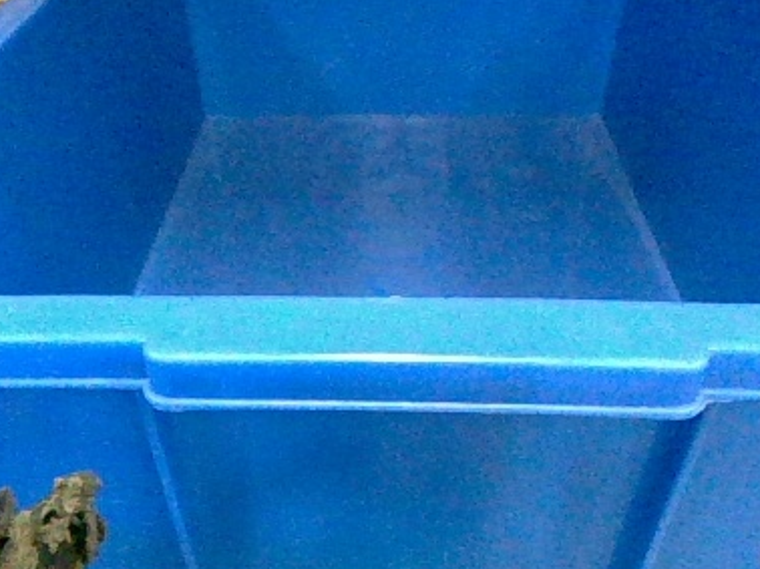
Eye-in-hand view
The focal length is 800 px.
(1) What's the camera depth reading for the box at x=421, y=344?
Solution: roughly 6.4 inches
